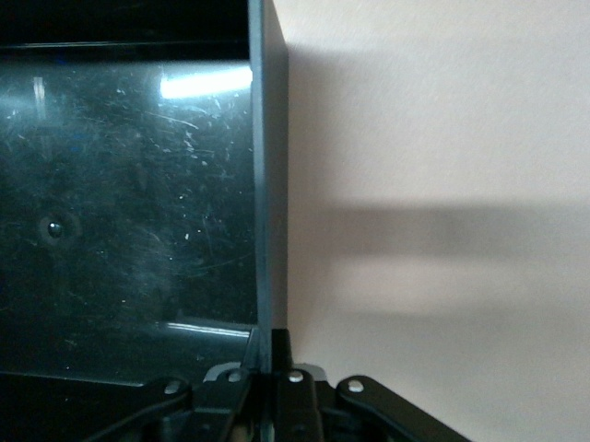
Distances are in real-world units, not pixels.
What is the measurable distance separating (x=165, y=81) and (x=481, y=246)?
20.2cm

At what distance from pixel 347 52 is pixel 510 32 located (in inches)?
3.20

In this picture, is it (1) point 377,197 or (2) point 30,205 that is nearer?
(1) point 377,197

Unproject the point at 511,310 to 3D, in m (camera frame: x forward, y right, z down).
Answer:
(0.202, 0.122, 0.051)

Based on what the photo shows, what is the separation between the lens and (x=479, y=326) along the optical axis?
20.7 cm

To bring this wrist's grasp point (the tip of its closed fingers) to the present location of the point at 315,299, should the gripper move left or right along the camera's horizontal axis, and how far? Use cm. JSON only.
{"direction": "right", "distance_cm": 2.2}

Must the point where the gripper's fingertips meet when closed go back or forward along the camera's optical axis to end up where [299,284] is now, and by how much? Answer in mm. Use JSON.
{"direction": "forward", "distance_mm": 56}

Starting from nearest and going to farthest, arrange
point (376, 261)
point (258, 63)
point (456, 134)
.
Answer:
point (258, 63)
point (456, 134)
point (376, 261)

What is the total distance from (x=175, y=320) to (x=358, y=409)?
0.568ft

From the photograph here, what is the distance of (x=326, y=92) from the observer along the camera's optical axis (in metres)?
0.20

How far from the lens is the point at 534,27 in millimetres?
175

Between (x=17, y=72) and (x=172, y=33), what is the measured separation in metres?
0.10

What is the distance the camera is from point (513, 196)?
19.1cm

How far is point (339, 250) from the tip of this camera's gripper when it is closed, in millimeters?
72

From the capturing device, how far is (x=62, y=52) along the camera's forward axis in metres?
0.21

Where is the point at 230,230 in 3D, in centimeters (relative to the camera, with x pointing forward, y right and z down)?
(22.3, -4.1, 0.5)

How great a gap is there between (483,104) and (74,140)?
23.7cm

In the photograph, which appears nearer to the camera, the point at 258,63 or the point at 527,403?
the point at 258,63

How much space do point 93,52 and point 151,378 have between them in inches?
8.52

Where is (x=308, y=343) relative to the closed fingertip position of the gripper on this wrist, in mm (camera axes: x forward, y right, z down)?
(61, 18, 17)

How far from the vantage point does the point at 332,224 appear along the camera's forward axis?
8.18 inches

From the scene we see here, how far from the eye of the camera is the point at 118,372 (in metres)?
0.26

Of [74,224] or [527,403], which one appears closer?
[527,403]

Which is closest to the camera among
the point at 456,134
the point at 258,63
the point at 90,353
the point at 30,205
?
the point at 258,63

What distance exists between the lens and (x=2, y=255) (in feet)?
0.79

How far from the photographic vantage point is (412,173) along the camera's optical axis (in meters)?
0.19

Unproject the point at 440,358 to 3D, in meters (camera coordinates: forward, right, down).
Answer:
(0.213, 0.086, 0.082)
